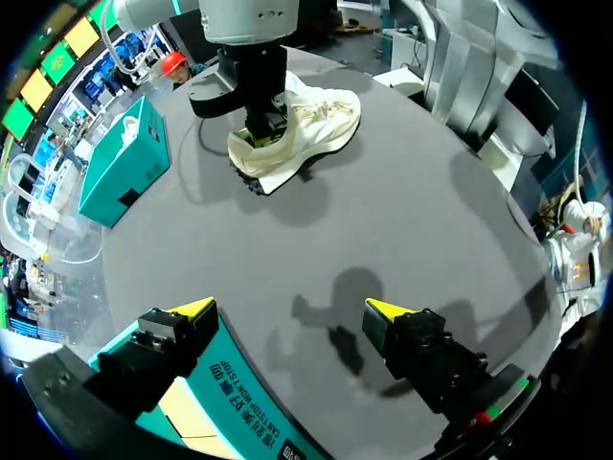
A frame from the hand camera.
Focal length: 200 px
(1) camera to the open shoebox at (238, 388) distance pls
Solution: approx. 19 cm
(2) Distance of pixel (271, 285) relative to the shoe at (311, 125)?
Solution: approx. 26 cm
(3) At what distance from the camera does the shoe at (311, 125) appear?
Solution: approx. 30 cm
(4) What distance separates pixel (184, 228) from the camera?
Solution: approx. 36 cm
